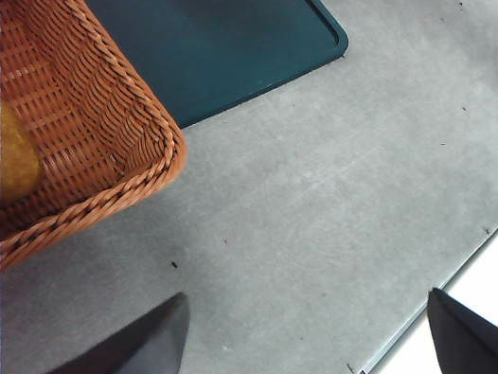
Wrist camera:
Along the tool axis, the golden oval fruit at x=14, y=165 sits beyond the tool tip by 14.4 centimetres.
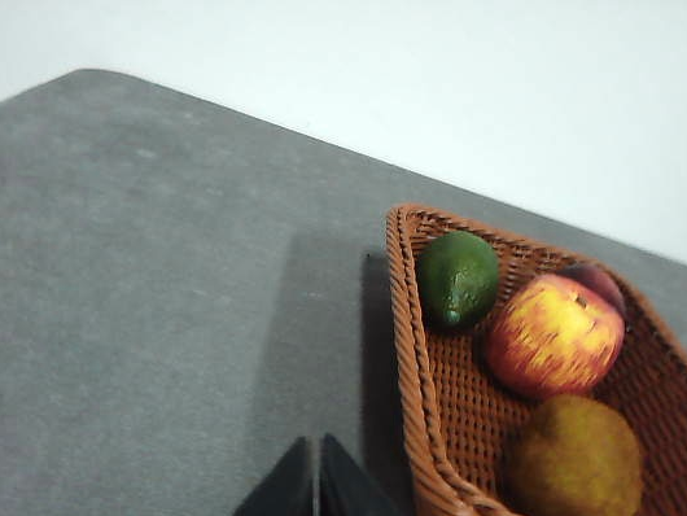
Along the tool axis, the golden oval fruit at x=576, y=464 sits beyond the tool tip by 11.3 centimetres.
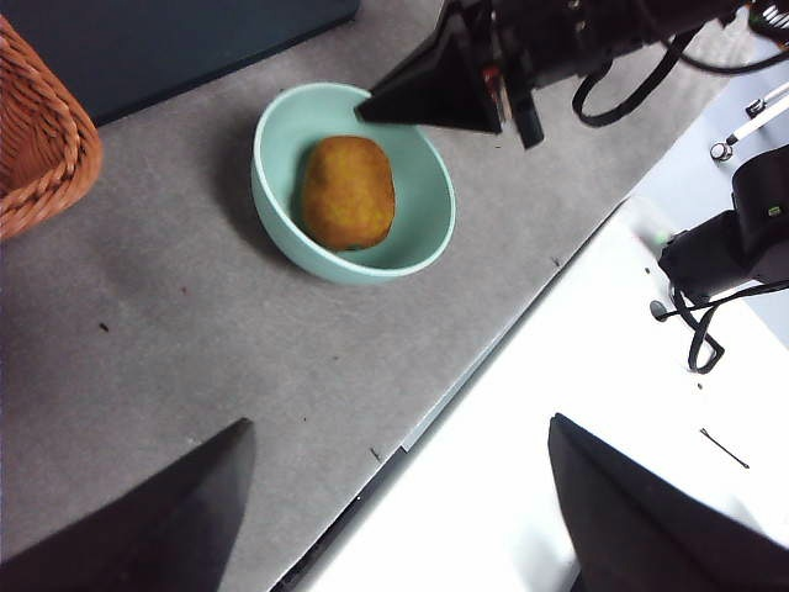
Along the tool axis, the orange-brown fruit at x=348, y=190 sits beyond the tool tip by 21.3 centimetres.
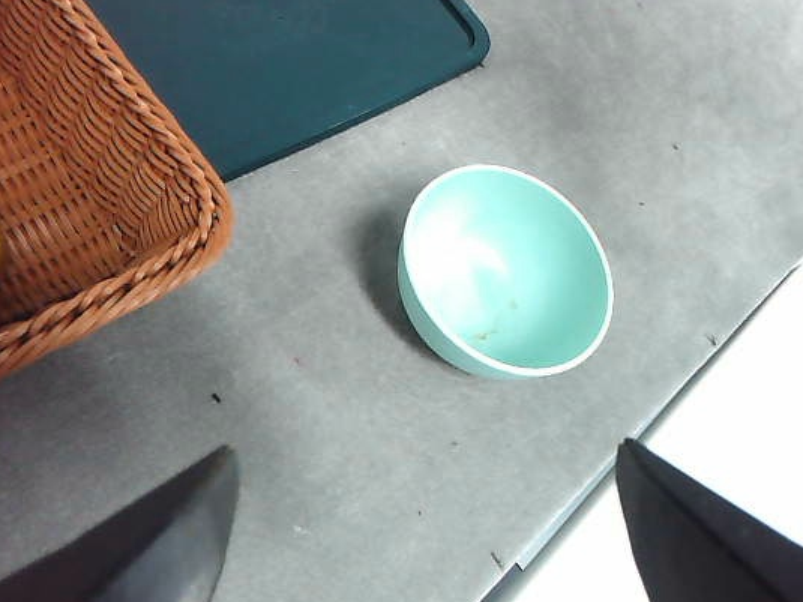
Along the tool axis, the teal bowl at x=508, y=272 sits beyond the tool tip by 28.5 centimetres.
